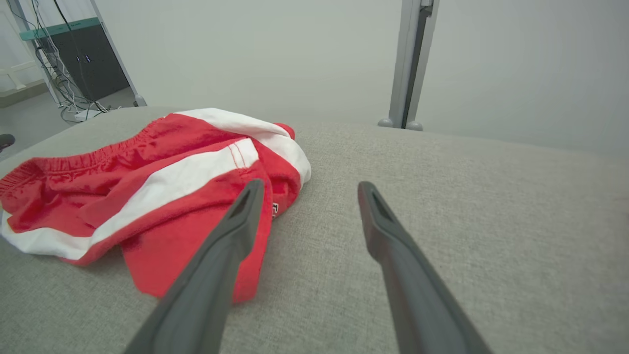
depth reading for the point at x=533, y=331 (centimetres)	12.6
depth reading for the point at x=233, y=189 (centimetres)	16.5
depth reading for the point at x=87, y=191 (centimetres)	21.6
